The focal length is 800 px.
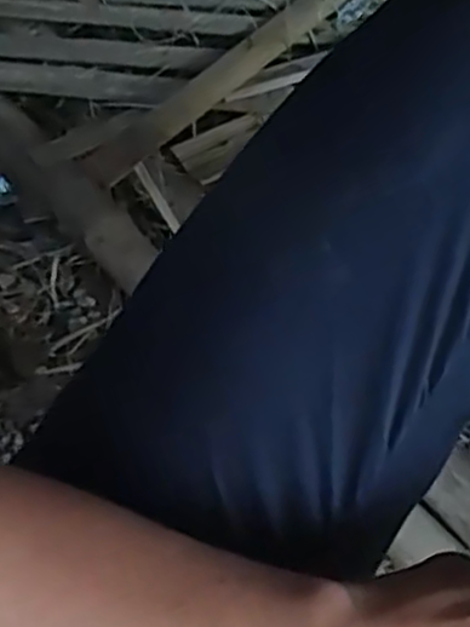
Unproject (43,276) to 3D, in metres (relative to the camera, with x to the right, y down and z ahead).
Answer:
(-0.177, -0.036, 0.773)

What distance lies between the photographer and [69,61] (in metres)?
0.81

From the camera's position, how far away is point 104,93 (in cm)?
79.3

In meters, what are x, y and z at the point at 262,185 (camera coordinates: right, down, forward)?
(0.012, -0.055, 0.337)

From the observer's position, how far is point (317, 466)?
0.33 m

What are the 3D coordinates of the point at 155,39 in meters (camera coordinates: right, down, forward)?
(-0.080, -0.284, 0.822)

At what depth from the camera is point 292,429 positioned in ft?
1.09

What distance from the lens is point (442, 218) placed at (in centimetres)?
28.8

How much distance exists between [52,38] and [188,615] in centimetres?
69.1

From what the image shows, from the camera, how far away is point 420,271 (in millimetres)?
297

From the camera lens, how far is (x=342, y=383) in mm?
321

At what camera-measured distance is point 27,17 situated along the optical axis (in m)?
0.83

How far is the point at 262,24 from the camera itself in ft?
2.74
